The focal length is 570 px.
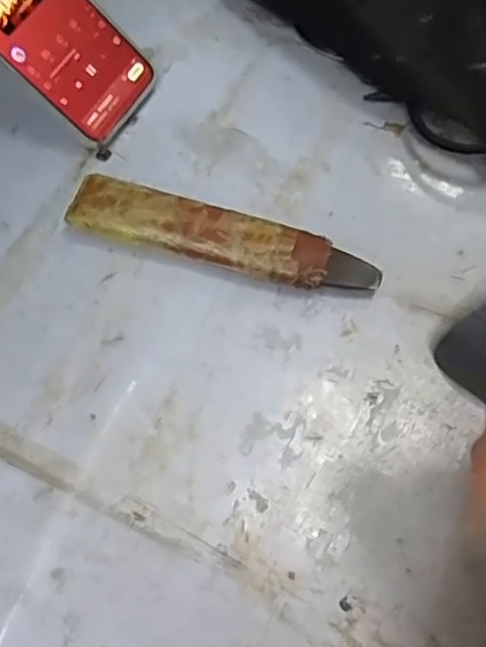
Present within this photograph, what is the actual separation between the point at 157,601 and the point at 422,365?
193 mm

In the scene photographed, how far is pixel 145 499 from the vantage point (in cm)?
28.8

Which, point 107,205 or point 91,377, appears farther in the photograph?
point 107,205

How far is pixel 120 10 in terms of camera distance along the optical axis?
0.45 m

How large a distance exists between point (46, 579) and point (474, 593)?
21.4 cm

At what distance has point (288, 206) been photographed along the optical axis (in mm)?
376

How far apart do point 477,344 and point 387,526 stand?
0.14 metres

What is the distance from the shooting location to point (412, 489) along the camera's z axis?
296 mm

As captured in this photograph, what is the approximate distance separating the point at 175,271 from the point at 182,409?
0.09 meters

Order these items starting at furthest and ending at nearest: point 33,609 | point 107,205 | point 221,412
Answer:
point 107,205
point 221,412
point 33,609

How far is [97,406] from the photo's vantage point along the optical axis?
312mm

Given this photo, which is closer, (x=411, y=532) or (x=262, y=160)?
(x=411, y=532)

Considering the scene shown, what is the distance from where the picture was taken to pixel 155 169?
0.39m

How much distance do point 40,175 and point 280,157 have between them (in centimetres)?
15.8

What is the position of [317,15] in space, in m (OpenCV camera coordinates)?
(0.048, -0.201, 0.410)

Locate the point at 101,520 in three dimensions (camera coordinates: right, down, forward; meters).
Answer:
(-0.074, 0.104, 0.283)

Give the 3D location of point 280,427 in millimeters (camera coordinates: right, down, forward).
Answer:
(20, 59, 308)

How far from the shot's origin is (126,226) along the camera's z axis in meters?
0.35

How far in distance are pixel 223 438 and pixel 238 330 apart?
67mm

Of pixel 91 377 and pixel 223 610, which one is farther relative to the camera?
pixel 91 377

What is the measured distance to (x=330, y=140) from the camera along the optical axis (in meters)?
0.40

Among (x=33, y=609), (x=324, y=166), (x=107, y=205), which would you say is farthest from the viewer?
(x=324, y=166)

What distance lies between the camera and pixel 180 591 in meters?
0.27
